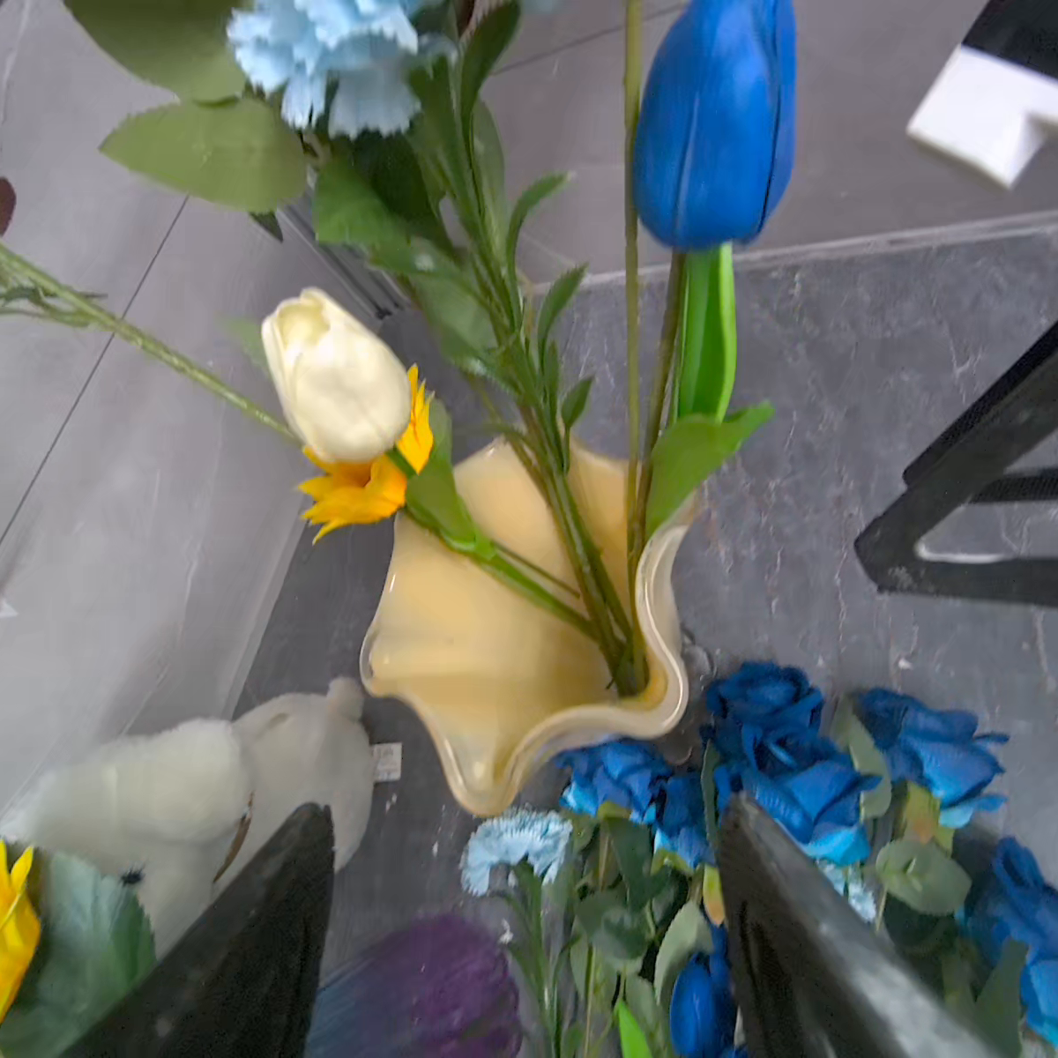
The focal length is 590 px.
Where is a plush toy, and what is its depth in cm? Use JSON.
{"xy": [174, 802], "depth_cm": 33.0}
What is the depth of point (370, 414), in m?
0.157
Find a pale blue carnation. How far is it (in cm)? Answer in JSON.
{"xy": [520, 835], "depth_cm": 36.1}
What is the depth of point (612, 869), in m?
0.344
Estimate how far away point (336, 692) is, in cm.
48.0
